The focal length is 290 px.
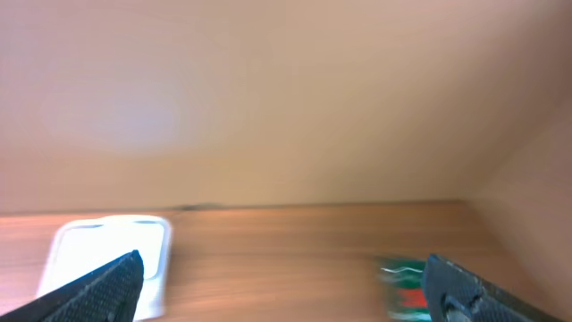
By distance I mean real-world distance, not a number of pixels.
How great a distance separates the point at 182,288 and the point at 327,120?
33.6 cm

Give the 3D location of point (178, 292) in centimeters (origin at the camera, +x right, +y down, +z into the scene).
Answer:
(-15.8, 20.0, 43.4)

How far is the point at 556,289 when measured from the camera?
1.730 feet

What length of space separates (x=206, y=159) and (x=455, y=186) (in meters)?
0.508

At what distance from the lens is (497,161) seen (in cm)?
56.8

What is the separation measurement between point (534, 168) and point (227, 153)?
0.599 meters

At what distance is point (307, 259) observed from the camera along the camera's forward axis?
0.505 m

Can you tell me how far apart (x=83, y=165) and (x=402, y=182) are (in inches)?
21.80

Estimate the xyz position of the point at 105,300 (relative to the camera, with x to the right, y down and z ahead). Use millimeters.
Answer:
(-47, 37, 76)

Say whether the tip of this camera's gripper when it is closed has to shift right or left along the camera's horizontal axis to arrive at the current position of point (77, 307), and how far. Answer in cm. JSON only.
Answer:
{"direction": "left", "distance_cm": 4.7}

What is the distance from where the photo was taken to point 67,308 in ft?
0.205

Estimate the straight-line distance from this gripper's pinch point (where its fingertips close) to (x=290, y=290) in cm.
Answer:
40.6

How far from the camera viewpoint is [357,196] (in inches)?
22.85

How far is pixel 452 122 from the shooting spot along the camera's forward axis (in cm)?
48.1

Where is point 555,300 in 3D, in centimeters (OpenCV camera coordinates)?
(48.6, 25.0, 51.6)

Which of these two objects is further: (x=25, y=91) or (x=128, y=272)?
(x=25, y=91)

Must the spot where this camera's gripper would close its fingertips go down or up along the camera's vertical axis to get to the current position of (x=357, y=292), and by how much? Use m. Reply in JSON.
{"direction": "down", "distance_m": 0.182}

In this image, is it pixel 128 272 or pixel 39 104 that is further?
pixel 39 104

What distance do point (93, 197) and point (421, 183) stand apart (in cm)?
60.3

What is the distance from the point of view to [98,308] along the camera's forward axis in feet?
0.240

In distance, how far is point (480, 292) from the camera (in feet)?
0.225

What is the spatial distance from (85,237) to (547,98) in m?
0.794

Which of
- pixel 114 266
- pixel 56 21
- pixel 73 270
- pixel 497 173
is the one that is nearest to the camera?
pixel 114 266

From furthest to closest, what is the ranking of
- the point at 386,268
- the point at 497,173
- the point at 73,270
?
1. the point at 497,173
2. the point at 386,268
3. the point at 73,270

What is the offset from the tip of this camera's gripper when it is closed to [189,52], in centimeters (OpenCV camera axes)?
(-10.9, -16.1, 24.3)

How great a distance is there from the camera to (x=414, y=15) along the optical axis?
34.2cm

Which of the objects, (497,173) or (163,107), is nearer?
(163,107)
